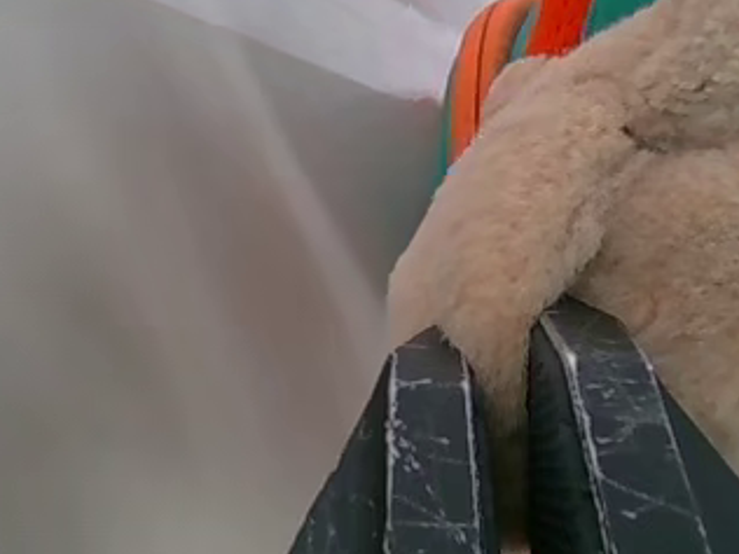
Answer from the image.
<question>The point at 73,262 or the point at 513,199, farther from camera?</question>
<answer>The point at 73,262.</answer>
<question>Depth reading at the point at 695,393 (m)?</question>
<answer>Approximately 0.095 meters.</answer>
<question>Along the viewing direction, how far away is the point at 503,435 (m)?</question>
<answer>Approximately 0.088 meters.</answer>
<question>please estimate depth for the point at 560,206
Measure in m.</question>
<answer>Approximately 0.095 meters.</answer>
